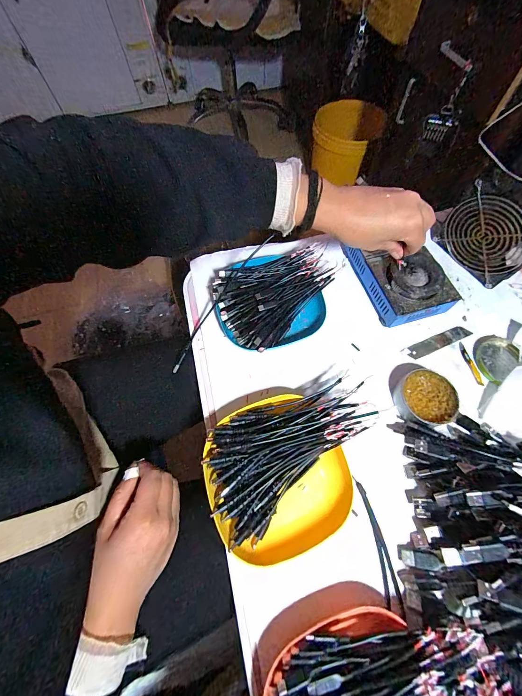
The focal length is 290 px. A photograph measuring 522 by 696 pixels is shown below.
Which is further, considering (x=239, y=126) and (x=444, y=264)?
(x=239, y=126)

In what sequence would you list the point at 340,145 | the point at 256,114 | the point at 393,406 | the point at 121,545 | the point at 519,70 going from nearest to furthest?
the point at 121,545
the point at 393,406
the point at 519,70
the point at 340,145
the point at 256,114

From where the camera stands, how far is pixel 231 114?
4.477 ft

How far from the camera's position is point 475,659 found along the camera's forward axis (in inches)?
9.97

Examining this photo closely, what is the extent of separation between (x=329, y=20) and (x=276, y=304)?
3.584ft

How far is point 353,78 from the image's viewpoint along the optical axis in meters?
0.798

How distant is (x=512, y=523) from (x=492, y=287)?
12.09 inches

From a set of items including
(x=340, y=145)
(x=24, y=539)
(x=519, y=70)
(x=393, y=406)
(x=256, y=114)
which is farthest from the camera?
(x=256, y=114)

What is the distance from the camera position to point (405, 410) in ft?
1.165

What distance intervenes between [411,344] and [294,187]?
10.37 inches

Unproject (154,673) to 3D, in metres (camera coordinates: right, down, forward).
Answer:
(-0.166, 0.499, 0.528)

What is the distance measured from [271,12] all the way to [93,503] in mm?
1480

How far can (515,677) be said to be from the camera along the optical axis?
0.812ft

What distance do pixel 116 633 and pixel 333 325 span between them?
379 millimetres

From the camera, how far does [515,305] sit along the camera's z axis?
1.356ft

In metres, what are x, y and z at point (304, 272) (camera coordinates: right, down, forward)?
(0.062, -0.111, 0.396)

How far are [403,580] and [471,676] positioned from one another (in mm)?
65

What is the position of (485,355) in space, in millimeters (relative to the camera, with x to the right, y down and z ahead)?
(298, 4, 386)

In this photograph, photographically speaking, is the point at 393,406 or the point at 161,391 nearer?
the point at 393,406

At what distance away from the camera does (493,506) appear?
28.5 cm

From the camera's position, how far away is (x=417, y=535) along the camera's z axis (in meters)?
0.316

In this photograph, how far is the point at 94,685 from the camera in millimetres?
284

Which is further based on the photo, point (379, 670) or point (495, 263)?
point (495, 263)
